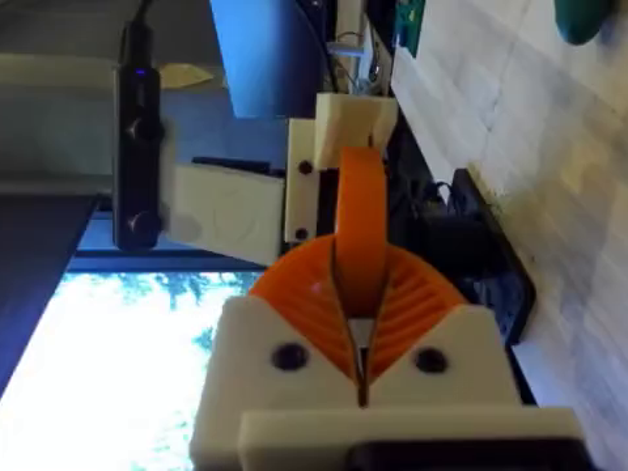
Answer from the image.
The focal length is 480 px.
> The vegetable at pixel 580,20 is it farther from camera than the spot at pixel 301,104? (Y/N)
N
> Between the spot at pixel 542,85 and the spot at pixel 41,419, which is at greater depth?
the spot at pixel 41,419
> What's the as-the-crow-flies distance from the spot at pixel 13,436 to the vegetable at pixel 580,20, in metres?
3.24 m
> which is deeper the spot at pixel 13,436 or the spot at pixel 66,148
the spot at pixel 66,148
> How far is the spot at pixel 101,90 from me, looking through this camera, in metres?
3.09 m
> distance the spot at pixel 41,419 and the spot at pixel 542,85
Give it in metres.
3.23 m
> What's the depth of the spot at pixel 185,255 in this frame, in metres?
3.45 m
